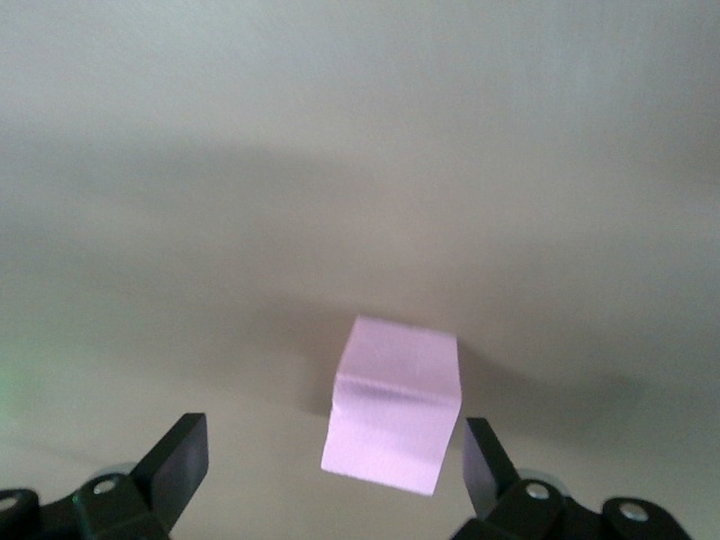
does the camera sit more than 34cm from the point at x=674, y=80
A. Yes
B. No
B
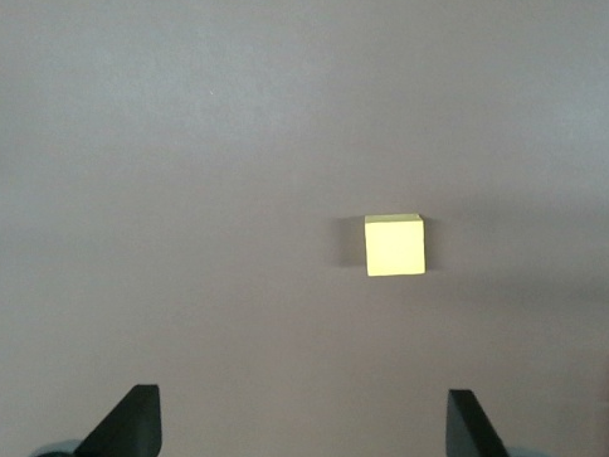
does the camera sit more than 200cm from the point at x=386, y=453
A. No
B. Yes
A
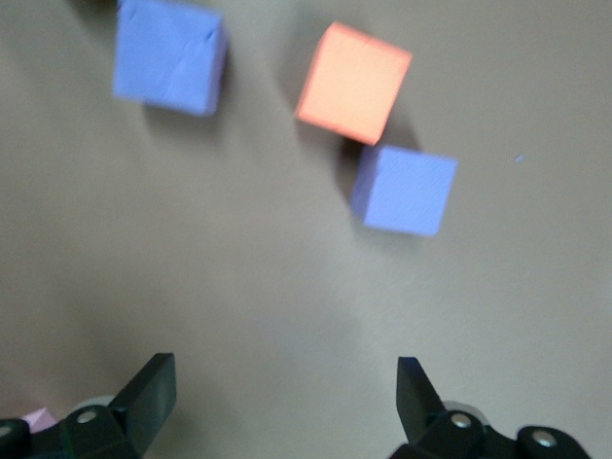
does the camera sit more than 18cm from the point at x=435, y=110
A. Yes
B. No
A
